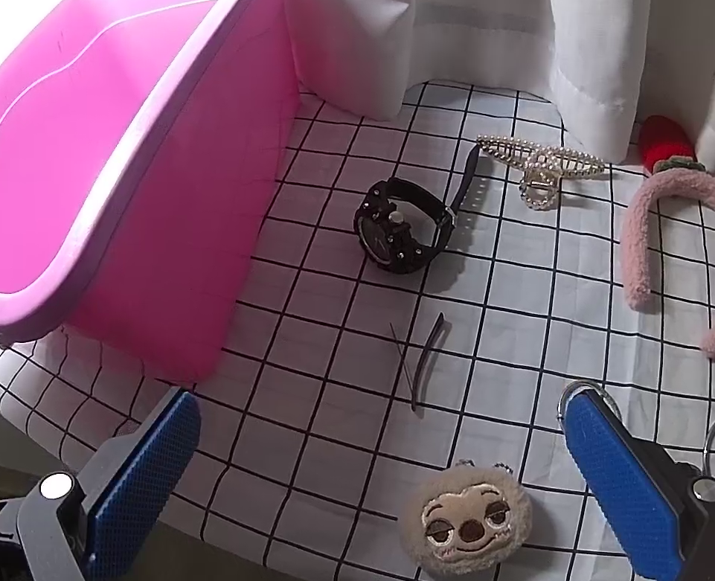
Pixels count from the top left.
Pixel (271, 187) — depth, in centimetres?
About 37.3 cm.

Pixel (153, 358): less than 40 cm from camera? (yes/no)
Yes.

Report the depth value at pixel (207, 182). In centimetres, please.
About 25.3 cm.

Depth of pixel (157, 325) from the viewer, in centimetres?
About 22.8 cm.

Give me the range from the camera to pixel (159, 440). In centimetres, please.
About 9.0 cm.

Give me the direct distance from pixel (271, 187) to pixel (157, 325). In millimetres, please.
About 183 mm.

